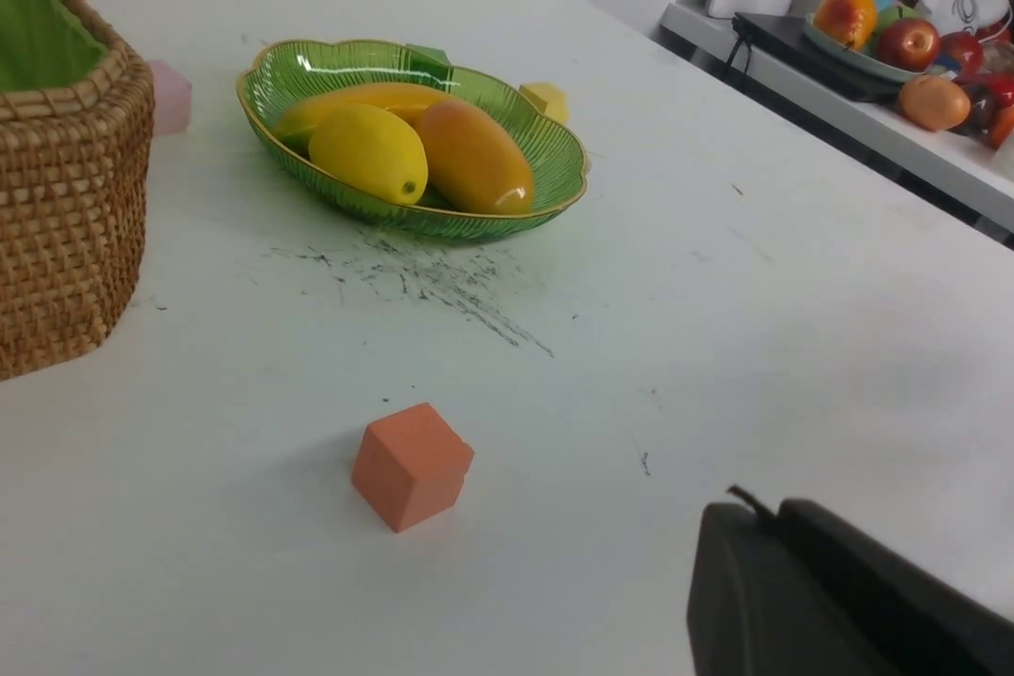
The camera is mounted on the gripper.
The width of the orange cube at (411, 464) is 0.048 m.
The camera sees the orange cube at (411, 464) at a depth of 0.345 m.
